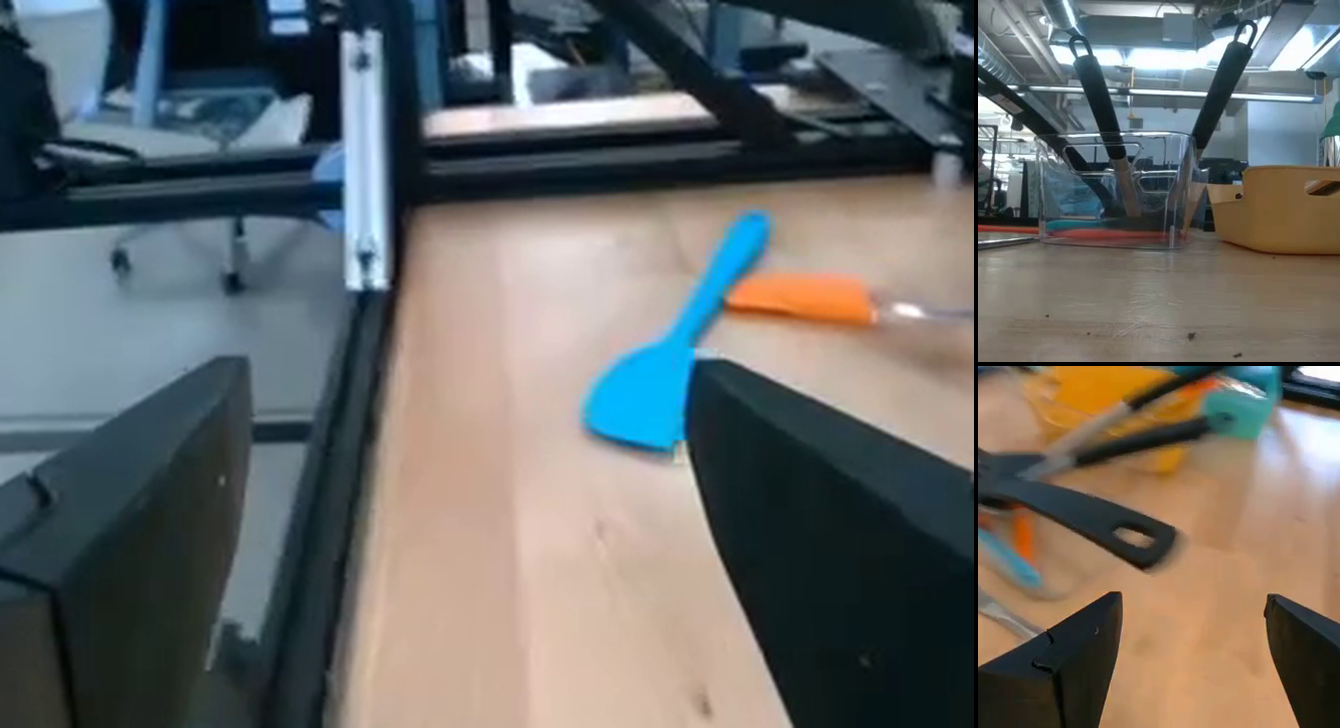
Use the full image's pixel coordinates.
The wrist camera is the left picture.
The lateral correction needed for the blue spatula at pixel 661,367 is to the right.
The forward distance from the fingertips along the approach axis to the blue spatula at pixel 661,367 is 240 mm.
